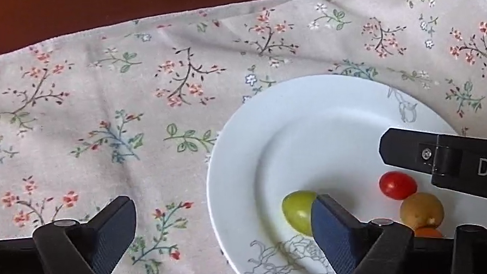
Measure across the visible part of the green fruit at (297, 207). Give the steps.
Actual size ≈ 2.4 cm
Edges: (295, 230), (300, 190)
Apparent size = √((300 − 295)² + (230 − 190)²) = 40 px
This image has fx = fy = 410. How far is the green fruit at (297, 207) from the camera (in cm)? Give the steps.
Distance = focal length × actual size ÷ apparent size = 410 × 2.4 ÷ 40 = 24.6 cm
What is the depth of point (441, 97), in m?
0.326
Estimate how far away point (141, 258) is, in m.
0.222
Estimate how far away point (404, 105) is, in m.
0.305
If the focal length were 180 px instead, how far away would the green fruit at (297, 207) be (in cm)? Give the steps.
Distance = focal length × actual size ÷ apparent size = 180 × 2.4 ÷ 40 = 10.8 cm
